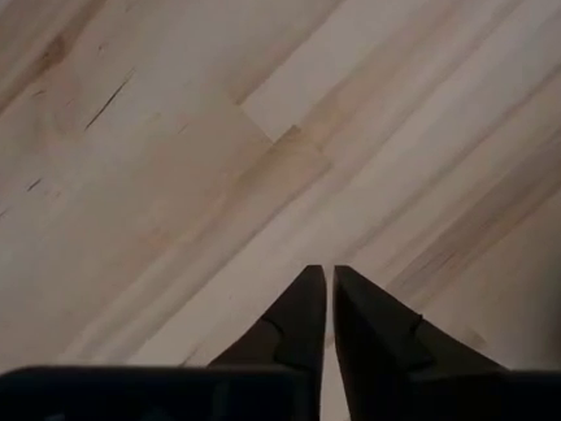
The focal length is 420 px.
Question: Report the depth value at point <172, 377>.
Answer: About 3.6cm.

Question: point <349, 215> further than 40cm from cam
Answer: No.

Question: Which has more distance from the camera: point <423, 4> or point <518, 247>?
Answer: Point <518, 247>.

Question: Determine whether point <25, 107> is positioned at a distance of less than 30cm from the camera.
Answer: Yes.

